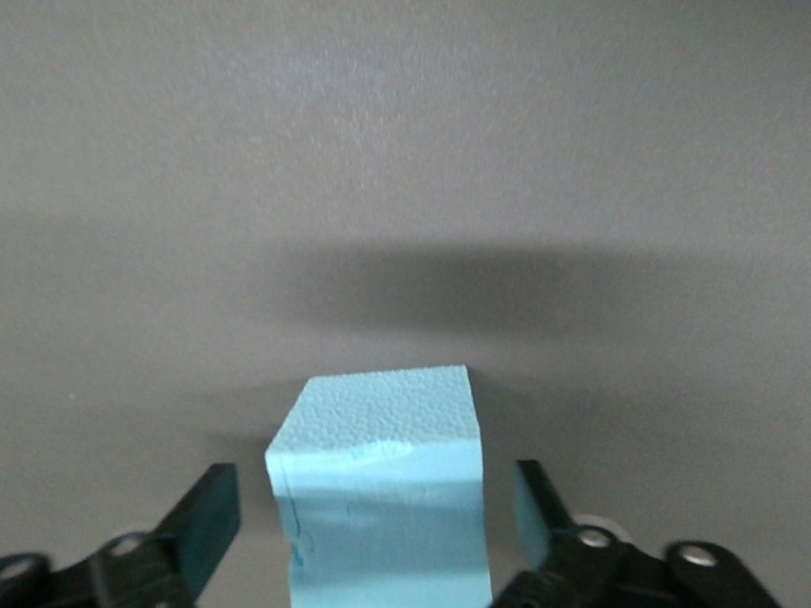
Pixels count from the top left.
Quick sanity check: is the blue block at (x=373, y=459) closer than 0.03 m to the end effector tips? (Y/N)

N

